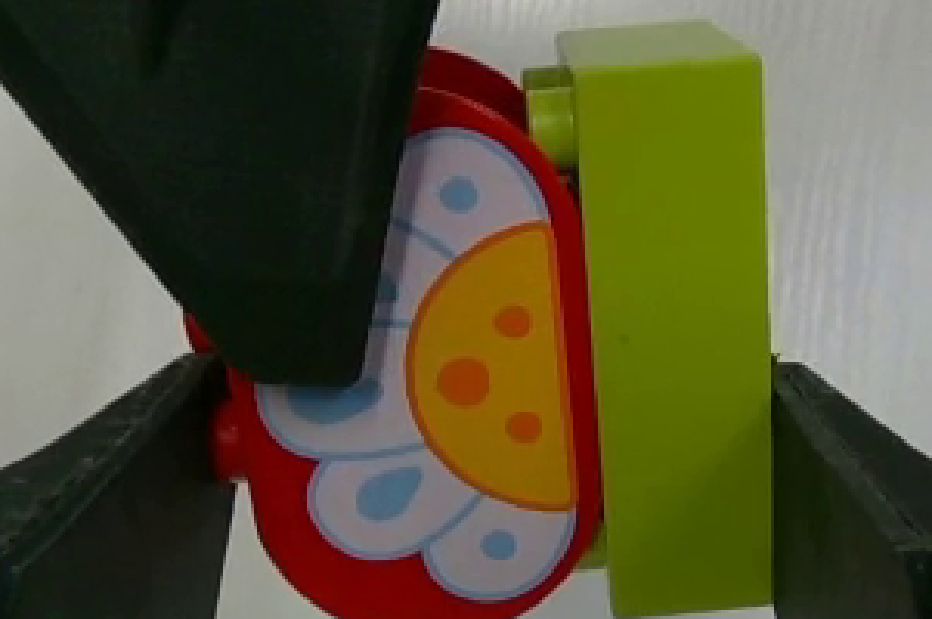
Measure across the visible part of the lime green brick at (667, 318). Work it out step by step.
Actual size ≈ 1.8 cm
Edges: (594, 326), (767, 309)
Size in the image = sqrt((767 - 594)^2 + (326 - 309)^2) = 174 px
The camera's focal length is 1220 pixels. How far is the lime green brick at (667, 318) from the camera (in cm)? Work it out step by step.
Distance from the camera = focal length * actual size / size in the image = 1220 * 1.8 / 174 = 12.6 cm
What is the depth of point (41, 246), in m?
0.33
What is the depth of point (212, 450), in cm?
13.3
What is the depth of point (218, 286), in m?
0.11
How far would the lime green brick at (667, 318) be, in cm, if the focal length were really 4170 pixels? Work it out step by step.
Distance from the camera = focal length * actual size / size in the image = 4170 * 1.8 / 174 = 43.1 cm
